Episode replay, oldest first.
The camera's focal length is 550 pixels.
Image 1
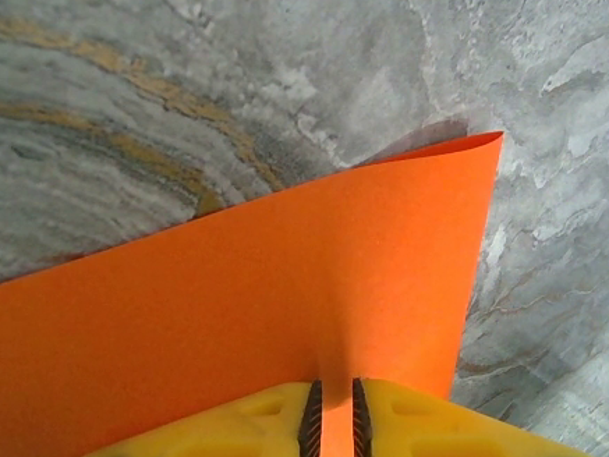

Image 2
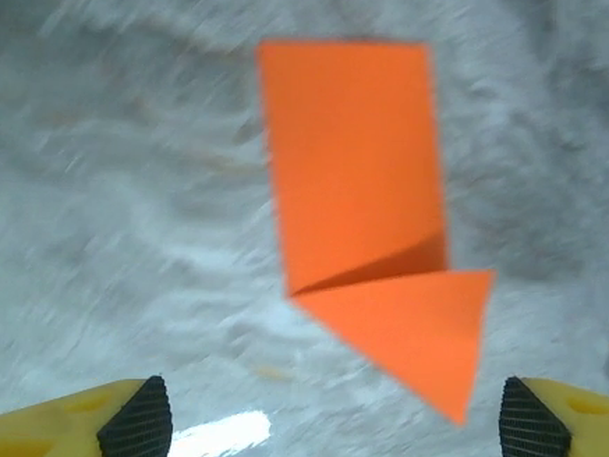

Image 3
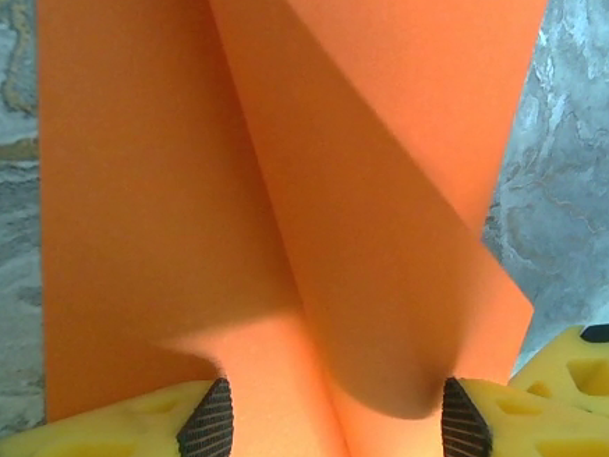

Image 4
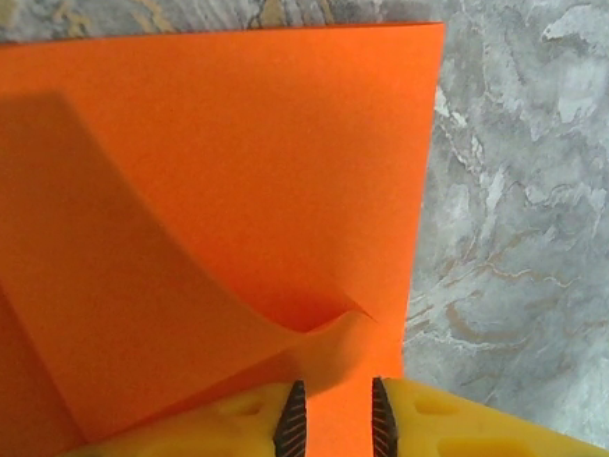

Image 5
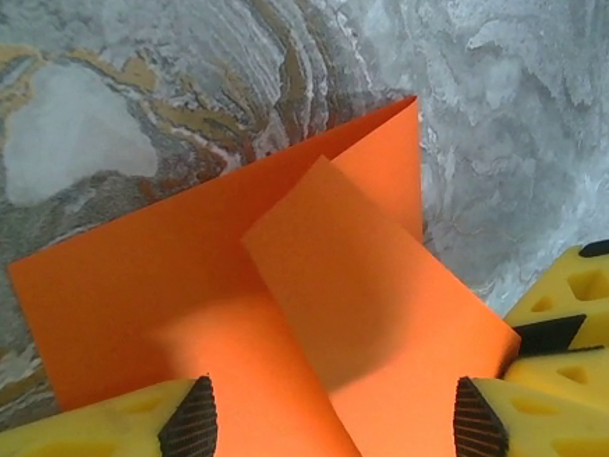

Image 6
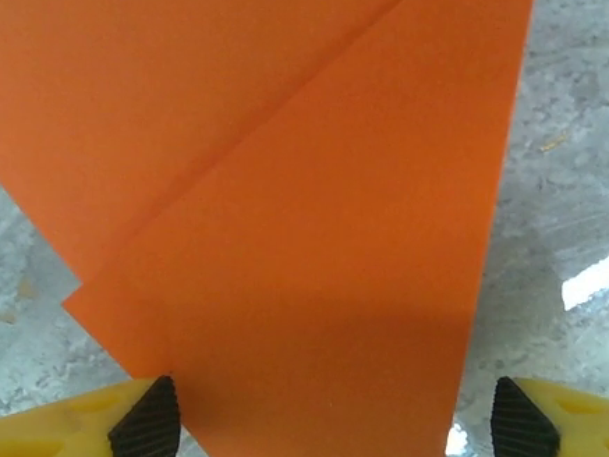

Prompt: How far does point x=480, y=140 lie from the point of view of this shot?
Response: Around 3.8 inches

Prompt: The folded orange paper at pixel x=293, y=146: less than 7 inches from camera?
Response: Yes

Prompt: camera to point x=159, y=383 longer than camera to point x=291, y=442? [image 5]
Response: No

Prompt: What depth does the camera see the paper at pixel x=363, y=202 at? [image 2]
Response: Around 9.3 inches

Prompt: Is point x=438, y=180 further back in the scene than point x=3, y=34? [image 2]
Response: Yes

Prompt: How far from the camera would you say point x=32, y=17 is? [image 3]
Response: Around 2.2 inches

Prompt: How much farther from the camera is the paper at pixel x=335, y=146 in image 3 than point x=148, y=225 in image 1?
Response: 0.9 inches

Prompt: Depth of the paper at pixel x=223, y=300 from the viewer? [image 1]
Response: Around 2.8 inches

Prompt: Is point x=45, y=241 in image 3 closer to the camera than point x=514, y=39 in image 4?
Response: Yes

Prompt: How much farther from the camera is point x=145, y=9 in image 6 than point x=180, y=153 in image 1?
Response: 1.6 inches

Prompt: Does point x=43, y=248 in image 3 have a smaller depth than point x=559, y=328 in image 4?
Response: Yes

